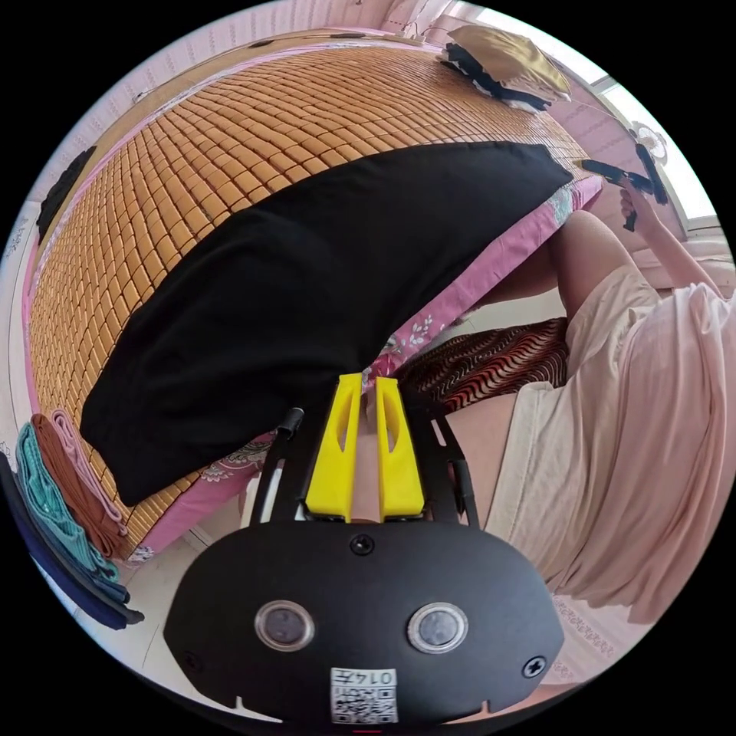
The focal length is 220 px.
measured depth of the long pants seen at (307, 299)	18.1 centimeters.
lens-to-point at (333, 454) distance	7.6 centimeters.
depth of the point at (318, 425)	8.8 centimeters.
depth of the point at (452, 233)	20.2 centimeters.
